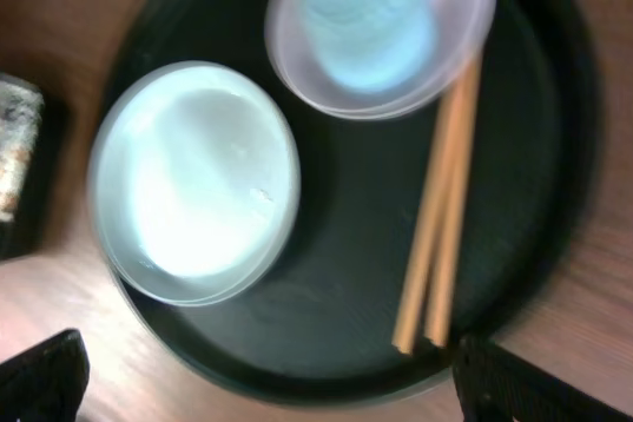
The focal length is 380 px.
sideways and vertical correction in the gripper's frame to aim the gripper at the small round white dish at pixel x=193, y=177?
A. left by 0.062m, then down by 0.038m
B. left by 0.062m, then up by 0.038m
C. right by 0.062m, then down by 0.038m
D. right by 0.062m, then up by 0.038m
A. left by 0.062m, then down by 0.038m
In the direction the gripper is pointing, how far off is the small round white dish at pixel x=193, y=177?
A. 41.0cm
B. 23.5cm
B. 23.5cm
